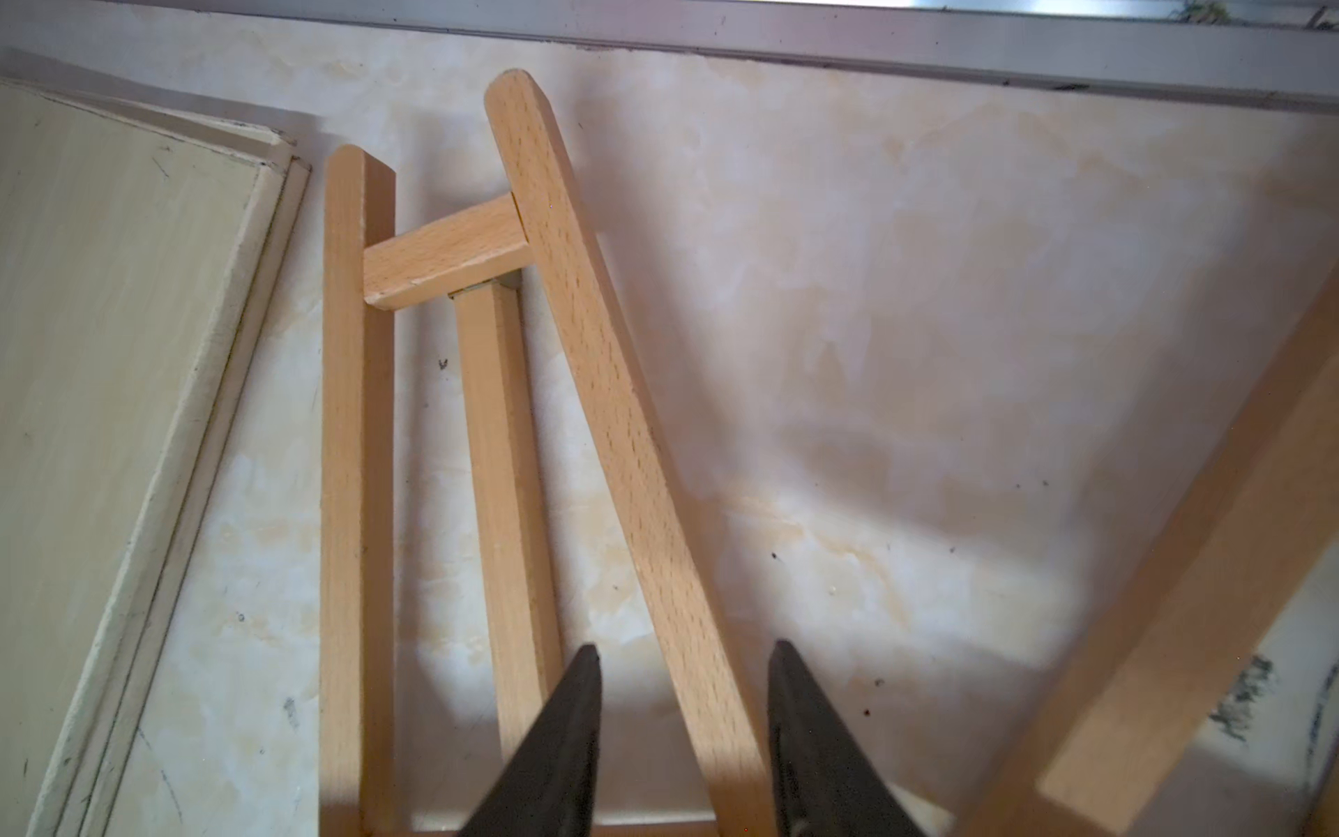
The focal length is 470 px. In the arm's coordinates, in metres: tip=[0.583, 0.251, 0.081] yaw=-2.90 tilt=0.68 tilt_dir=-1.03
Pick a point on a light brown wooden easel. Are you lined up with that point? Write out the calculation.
Light brown wooden easel: at (1099, 713)
Going straight down, the gripper lands at: (702, 638)
Error right in the image ≈ 0.093 m
Error up in the image ≈ -0.011 m
Image right, in the arm's axes = (cos(yaw), sin(yaw)) = (cos(-2.90), sin(-2.90)) = (-0.971, -0.239)
Image up, in the arm's axes = (-sin(yaw), cos(yaw)) = (0.239, -0.971)
Move = error right × image right + error up × image up = 0.093 × (-0.971, -0.239) + (-0.011) × (0.239, -0.971) = (-0.093, -0.012) m
New position = tip + move = (0.583, 0.251) + (-0.093, -0.012) = (0.490, 0.239) m
Length of the move = √((-0.093)² + (-0.012)²) = 0.094 m
Lined up (within 0.02 m)? 0.094 ≥ 0.02, so no
